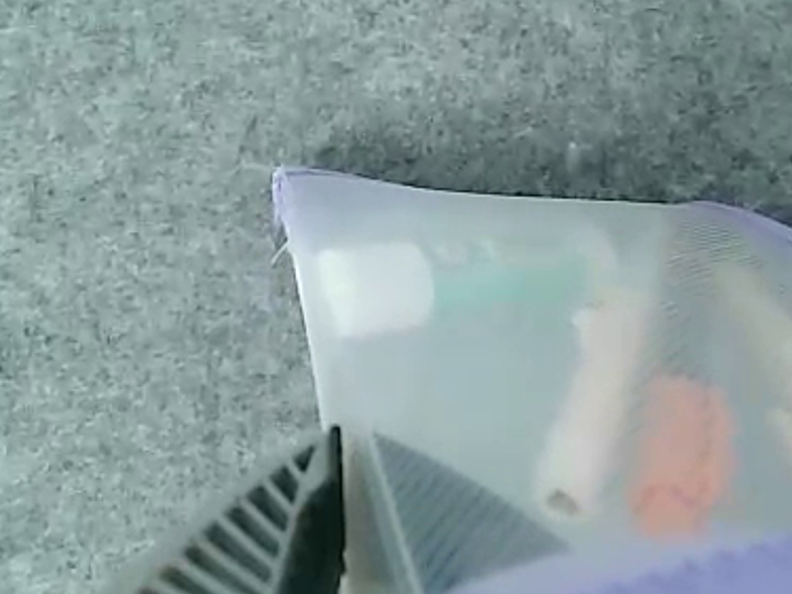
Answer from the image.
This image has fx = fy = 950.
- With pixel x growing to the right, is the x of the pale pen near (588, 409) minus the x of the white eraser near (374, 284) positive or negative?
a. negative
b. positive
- b.
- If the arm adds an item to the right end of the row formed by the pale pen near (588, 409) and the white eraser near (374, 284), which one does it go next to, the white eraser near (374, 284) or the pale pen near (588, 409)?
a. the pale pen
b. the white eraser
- a.
